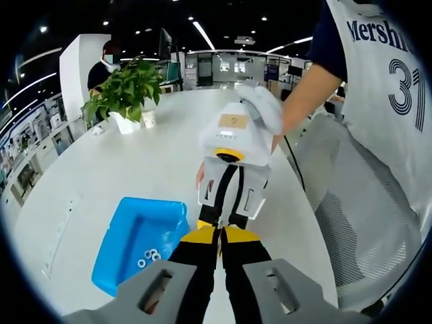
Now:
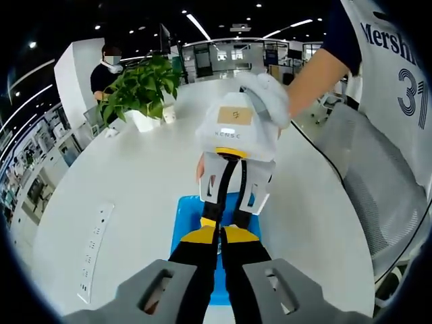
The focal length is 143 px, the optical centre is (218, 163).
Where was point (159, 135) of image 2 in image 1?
[139, 138]
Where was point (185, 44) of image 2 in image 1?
[189, 52]
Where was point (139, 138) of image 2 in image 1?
[120, 139]
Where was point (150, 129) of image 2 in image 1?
[131, 131]
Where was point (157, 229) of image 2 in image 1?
[106, 224]
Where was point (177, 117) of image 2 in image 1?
[157, 122]
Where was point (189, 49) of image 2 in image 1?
[193, 57]
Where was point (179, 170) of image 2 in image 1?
[139, 173]
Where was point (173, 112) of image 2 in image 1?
[152, 117]
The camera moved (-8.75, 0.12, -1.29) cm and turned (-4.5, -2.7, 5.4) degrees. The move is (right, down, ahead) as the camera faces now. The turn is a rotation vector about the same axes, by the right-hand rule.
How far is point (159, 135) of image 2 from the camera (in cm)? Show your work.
Same point in image 1: (139, 138)
Lens distortion: too large to triangulate
Depth ≈ 53.1 cm
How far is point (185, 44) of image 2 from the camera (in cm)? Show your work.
Same point in image 1: (189, 52)
Lens distortion: too large to triangulate
Depth ≈ 435.9 cm
